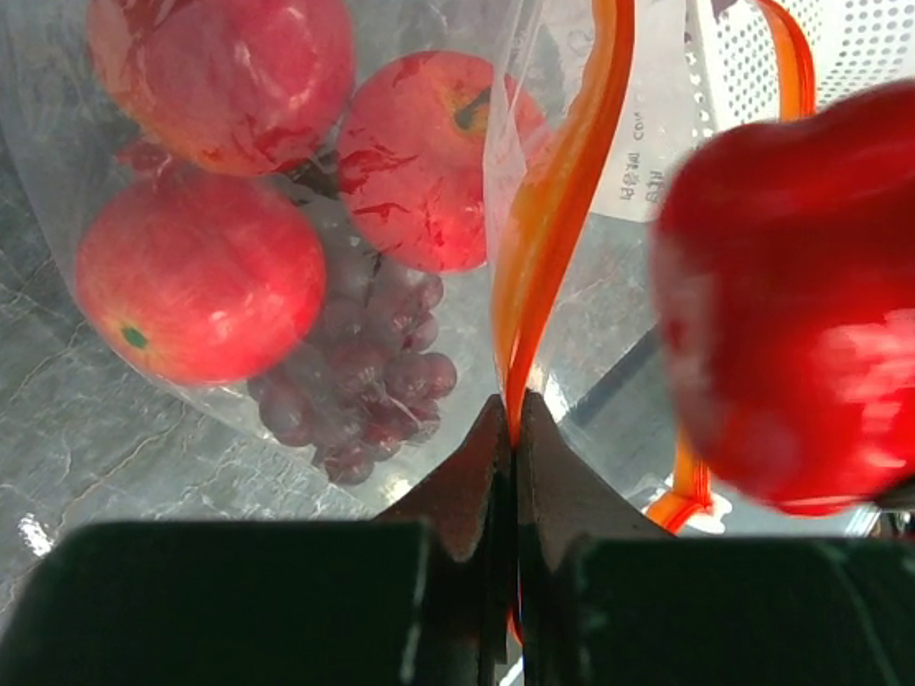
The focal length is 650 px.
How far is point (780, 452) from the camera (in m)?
0.111
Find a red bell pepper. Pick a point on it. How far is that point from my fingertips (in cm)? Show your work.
Where the fingertips would meet: at (515, 405), depth ≈ 14.9 cm
Red bell pepper: at (848, 264), depth ≈ 9.8 cm
Forward = object depth − fingertip depth = 9.8 − 14.9 = -5.1 cm
Right of the fingertips ≈ 5.2 cm
Down from the fingertips ≈ -2.8 cm
Total distance = √(forward² + right² + down²) = √((-5.1)² + 5.2² + (-2.8)²) = 7.8 cm
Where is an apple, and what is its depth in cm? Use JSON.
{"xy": [221, 33], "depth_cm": 20.6}
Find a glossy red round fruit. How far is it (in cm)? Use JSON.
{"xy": [200, 264], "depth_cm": 21.3}
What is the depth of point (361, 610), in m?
0.031
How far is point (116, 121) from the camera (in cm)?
24.8
